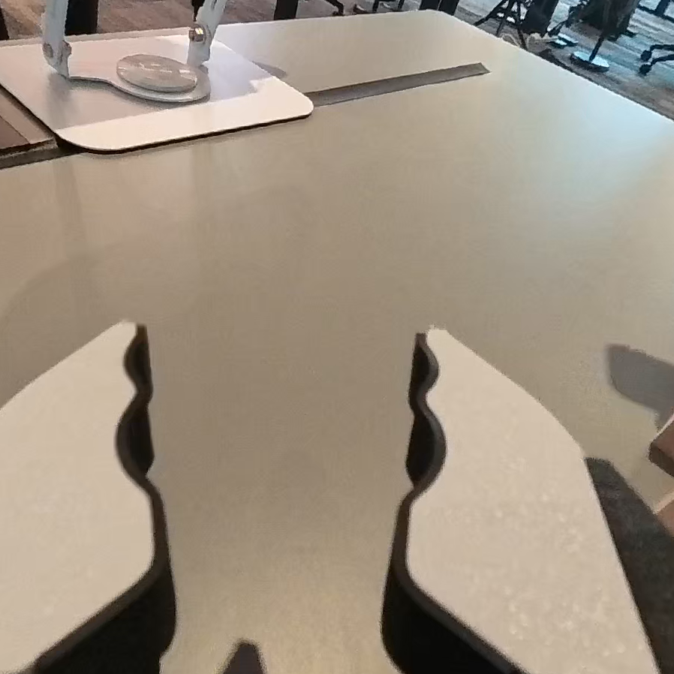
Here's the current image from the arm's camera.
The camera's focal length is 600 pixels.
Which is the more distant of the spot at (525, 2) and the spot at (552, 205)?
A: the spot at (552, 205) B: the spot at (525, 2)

B

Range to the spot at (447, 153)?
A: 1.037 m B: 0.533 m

B

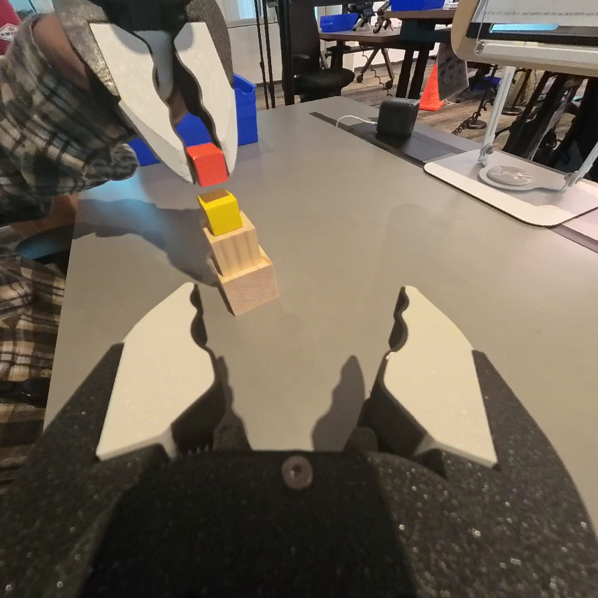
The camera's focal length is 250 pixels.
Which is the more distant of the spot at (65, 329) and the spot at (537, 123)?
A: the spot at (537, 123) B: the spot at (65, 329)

A

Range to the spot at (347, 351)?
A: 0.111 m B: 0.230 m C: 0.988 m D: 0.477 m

B

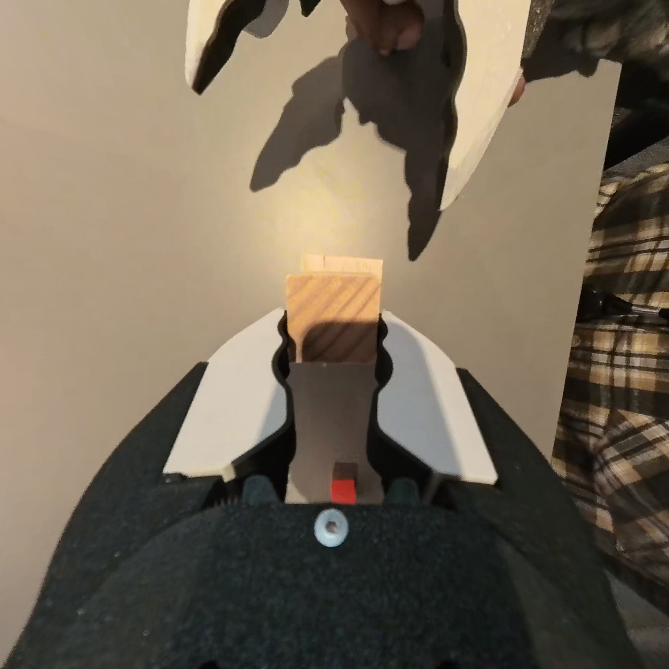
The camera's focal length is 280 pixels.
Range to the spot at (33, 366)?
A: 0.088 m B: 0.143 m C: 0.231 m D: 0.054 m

C

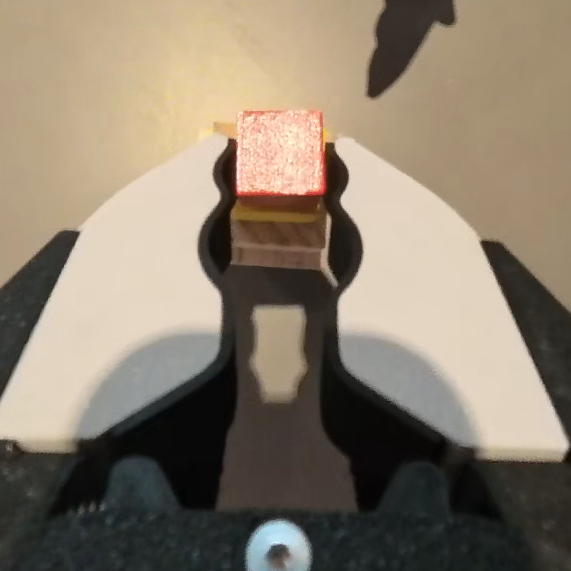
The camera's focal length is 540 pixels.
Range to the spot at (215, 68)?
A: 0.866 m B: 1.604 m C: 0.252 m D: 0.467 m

C

